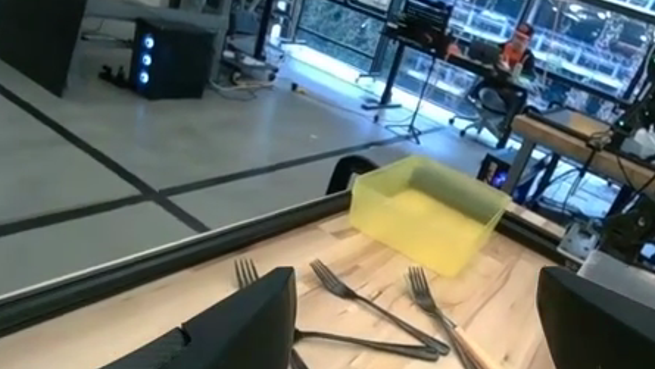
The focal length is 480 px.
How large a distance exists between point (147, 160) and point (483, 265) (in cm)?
217.6

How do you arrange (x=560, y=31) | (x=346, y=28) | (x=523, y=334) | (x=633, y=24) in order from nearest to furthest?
(x=523, y=334)
(x=633, y=24)
(x=560, y=31)
(x=346, y=28)

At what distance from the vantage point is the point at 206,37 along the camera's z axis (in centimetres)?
340.4

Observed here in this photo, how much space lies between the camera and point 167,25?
10.536ft

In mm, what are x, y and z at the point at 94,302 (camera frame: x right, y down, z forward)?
(-196, 101, 420)

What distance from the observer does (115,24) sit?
3.48 metres

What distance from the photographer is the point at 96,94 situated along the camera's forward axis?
3129mm

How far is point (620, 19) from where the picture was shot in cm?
395.6

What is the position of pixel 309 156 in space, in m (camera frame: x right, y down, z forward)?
(-0.105, -0.179, 3.165)

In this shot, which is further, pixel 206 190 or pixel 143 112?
pixel 143 112

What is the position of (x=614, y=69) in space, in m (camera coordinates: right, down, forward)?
(2.554, -1.024, 4.034)

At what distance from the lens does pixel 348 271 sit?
0.56 meters

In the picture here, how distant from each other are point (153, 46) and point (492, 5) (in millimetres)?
3076

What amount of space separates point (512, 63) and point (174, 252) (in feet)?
12.77

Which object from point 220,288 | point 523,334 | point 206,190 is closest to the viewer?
point 220,288

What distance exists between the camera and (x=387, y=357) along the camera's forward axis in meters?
0.45

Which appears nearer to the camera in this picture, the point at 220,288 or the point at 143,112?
the point at 220,288

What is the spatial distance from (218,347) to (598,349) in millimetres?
63

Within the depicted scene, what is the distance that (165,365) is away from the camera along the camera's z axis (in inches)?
2.53

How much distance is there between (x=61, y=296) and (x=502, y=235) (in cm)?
64.0

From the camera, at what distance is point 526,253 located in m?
0.75

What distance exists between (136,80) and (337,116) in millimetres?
1601
